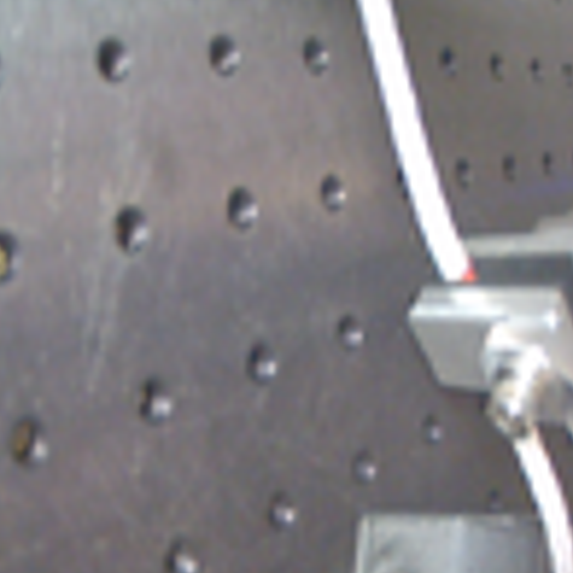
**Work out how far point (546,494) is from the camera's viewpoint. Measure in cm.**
14.9cm

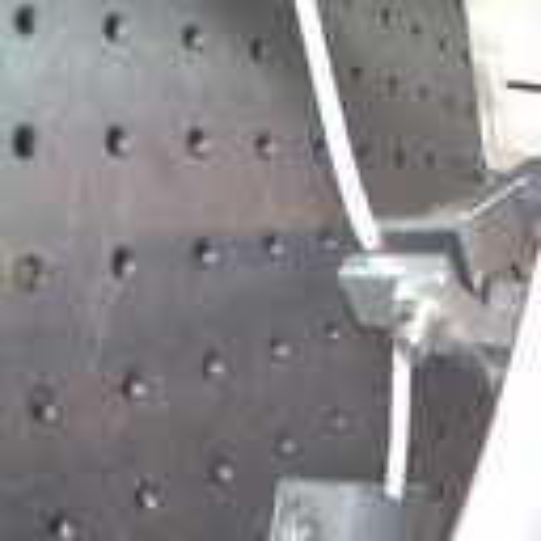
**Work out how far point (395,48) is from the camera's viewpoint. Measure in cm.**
18.5cm

